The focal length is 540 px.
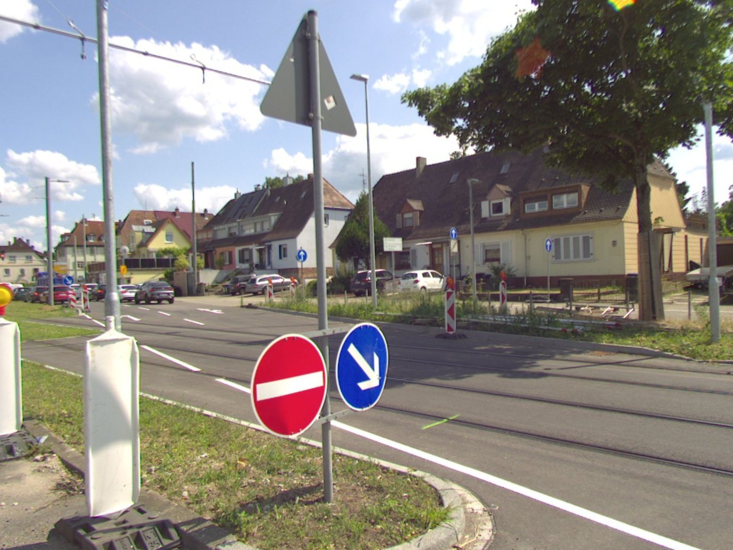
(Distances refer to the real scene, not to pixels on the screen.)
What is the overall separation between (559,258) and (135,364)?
80.5 ft

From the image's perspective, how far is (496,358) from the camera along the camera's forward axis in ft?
31.4

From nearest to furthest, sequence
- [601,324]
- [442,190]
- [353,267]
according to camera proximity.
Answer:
[601,324], [442,190], [353,267]

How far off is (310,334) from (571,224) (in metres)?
19.3

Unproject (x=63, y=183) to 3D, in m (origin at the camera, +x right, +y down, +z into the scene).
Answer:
(-20.99, -6.16, 37.78)

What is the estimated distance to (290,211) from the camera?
2069 inches

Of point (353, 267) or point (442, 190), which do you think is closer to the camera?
point (442, 190)

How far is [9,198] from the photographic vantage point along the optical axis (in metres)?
35.8

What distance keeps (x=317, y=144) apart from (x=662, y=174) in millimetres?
32599

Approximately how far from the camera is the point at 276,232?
51502 millimetres

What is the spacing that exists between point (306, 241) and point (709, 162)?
40.8 meters

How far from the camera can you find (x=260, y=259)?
53.1 meters

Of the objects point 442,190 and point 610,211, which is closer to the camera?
point 610,211

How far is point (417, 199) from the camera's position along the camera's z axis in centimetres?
4036

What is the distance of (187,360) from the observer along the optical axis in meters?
10.9

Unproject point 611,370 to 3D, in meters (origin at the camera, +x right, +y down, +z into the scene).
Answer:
(3.59, 1.36, 7.81)

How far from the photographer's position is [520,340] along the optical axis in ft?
38.9

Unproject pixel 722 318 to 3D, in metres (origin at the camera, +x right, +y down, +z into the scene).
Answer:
(7.88, 0.93, 11.73)

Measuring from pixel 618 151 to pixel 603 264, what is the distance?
46.1ft

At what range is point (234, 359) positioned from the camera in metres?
10.7

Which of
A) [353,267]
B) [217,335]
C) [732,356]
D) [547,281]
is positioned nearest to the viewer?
[732,356]

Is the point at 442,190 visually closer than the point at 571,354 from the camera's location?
No

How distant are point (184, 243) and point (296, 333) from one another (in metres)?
66.3
